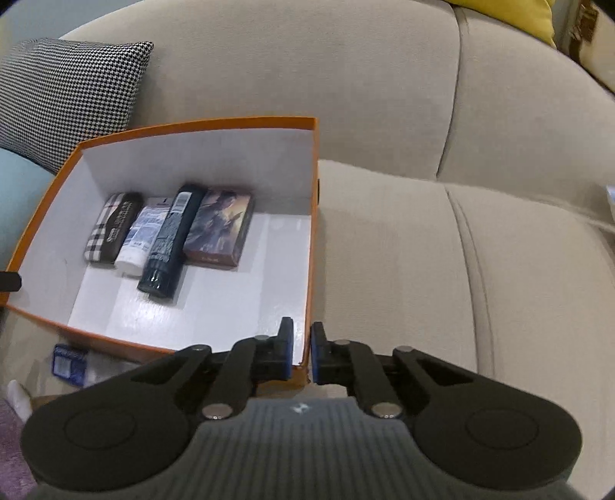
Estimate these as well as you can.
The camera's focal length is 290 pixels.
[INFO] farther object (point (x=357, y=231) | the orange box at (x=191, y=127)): point (x=357, y=231)
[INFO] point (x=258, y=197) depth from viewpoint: 317 mm
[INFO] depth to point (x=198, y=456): 41 mm
